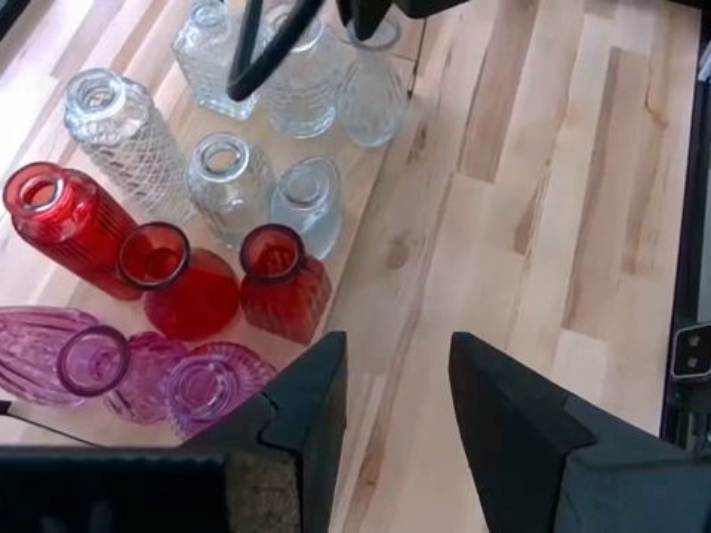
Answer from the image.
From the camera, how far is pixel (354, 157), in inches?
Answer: 16.7 in.
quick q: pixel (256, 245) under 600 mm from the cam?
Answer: Yes.
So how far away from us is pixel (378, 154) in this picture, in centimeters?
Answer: 42.5 cm.
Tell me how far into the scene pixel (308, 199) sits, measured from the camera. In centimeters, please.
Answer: 32.5 cm.
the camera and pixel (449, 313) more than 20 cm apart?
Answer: Yes.
